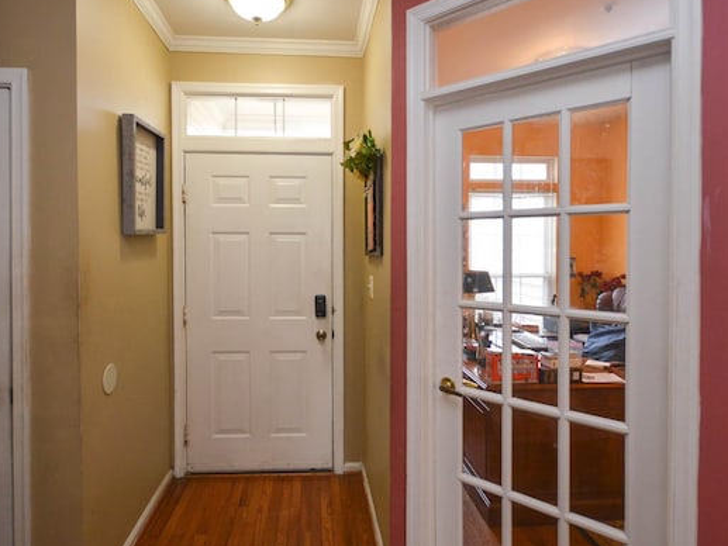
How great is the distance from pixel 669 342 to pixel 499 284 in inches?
19.9

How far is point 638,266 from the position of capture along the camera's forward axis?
1.29 metres

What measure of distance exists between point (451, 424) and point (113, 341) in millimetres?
1463

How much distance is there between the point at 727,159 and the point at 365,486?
2.35 m

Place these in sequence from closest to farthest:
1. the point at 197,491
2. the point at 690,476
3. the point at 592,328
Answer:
the point at 690,476 → the point at 592,328 → the point at 197,491

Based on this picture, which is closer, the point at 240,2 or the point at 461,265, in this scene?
the point at 461,265

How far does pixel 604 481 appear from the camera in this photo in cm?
137

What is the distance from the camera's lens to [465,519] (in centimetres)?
166

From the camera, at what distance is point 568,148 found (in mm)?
1393

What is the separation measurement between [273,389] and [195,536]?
34.6 inches

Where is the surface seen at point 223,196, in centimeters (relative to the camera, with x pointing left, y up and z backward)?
(85, 46, -274)

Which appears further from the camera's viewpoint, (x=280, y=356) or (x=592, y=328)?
(x=280, y=356)

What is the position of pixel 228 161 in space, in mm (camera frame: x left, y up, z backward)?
(819, 675, -2738)

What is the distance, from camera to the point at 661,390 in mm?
1253

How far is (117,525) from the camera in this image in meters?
1.97

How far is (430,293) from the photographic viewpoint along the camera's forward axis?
1674 mm

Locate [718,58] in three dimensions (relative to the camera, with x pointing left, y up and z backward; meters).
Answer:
(-0.83, 0.50, -1.09)

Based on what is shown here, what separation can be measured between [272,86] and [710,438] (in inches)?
104

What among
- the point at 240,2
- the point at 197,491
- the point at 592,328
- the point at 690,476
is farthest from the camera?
the point at 197,491

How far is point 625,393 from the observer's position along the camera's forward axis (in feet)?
4.32

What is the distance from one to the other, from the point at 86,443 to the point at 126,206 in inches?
39.5

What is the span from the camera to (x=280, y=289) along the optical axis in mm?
2791

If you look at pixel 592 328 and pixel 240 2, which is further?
pixel 240 2
